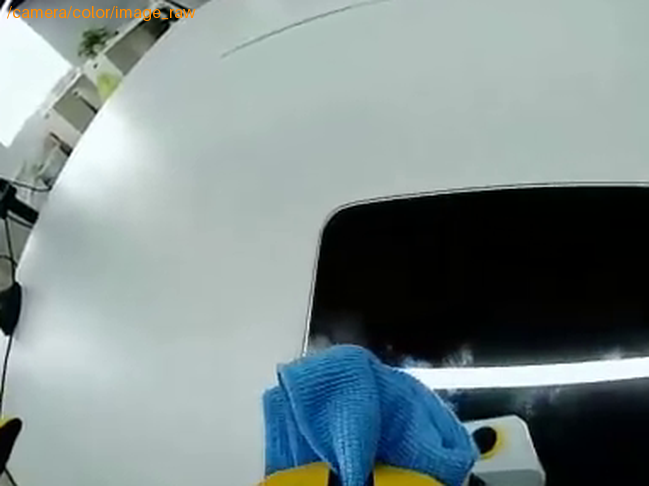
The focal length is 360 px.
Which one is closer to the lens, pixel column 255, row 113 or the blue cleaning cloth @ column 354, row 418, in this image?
The blue cleaning cloth @ column 354, row 418
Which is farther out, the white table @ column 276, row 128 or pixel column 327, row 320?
The white table @ column 276, row 128
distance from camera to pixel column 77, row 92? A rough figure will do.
Roughly 3.46 metres
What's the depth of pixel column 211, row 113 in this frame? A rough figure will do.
Roughly 0.35 metres
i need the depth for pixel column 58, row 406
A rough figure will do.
Roughly 0.23 metres
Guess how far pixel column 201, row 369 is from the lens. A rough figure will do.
Roughly 0.18 metres
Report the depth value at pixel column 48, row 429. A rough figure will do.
Roughly 0.23 metres
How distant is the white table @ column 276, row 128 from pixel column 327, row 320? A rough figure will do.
Roughly 0.17 metres
